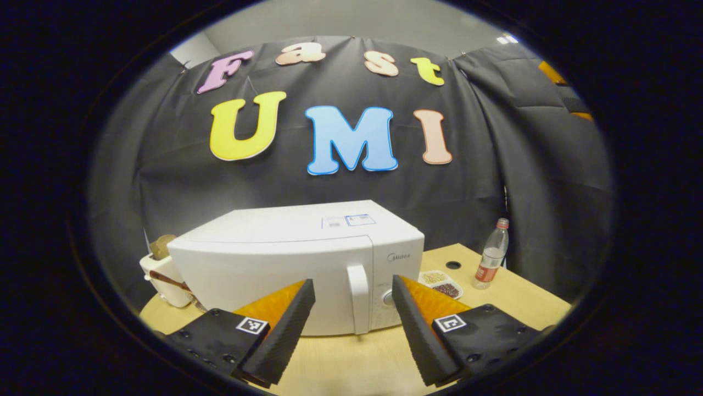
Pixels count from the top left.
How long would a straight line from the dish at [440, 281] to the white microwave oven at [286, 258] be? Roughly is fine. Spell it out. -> Forty-four centimetres.
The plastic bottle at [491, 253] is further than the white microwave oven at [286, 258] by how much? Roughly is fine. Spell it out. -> Eleven centimetres.
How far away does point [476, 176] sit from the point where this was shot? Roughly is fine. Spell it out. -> Seventy-one centimetres.
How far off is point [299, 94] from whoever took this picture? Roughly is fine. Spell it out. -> Fifty-seven centimetres.
